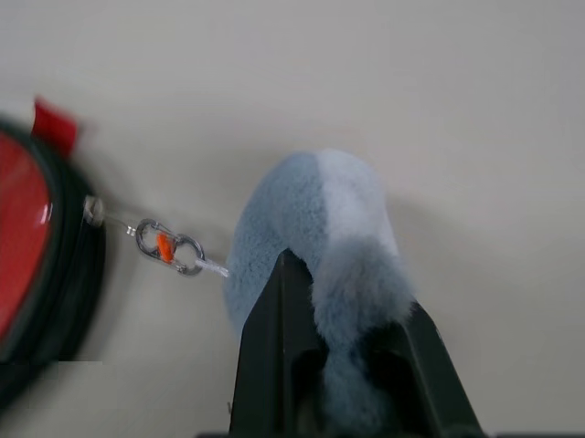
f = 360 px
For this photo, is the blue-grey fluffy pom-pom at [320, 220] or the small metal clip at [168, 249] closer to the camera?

Pretty sure it's the blue-grey fluffy pom-pom.

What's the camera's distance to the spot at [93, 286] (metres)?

Its depth is about 0.164 metres.

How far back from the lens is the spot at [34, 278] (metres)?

It's roughly 0.147 metres from the lens.

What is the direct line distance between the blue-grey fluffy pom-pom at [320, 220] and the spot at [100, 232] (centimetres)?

Looks like 13.4 centimetres.

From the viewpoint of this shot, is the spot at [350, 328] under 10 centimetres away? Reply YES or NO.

YES

